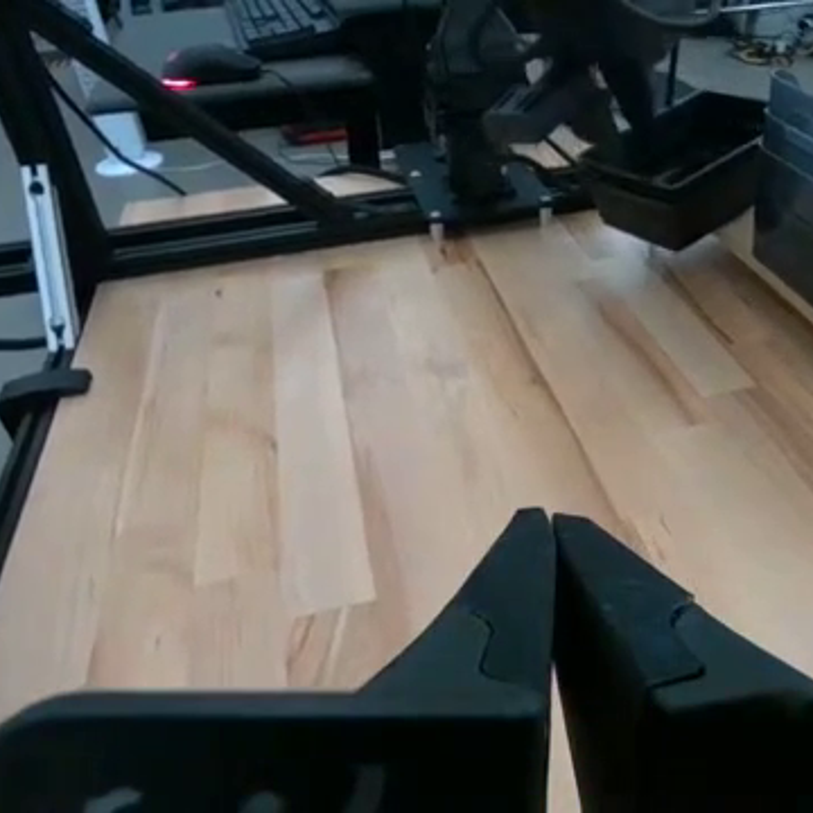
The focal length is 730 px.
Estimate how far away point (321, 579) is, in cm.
38.1
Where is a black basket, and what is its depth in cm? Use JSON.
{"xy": [674, 199], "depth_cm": 50.8}
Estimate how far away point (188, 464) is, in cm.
45.4
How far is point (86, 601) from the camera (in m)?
0.374
